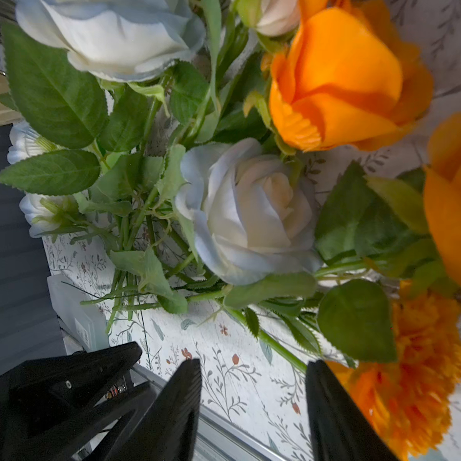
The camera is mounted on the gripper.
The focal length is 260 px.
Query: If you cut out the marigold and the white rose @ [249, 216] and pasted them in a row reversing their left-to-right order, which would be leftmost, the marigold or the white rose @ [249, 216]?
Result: the marigold
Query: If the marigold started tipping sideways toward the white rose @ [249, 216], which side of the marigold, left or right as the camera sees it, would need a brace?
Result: left
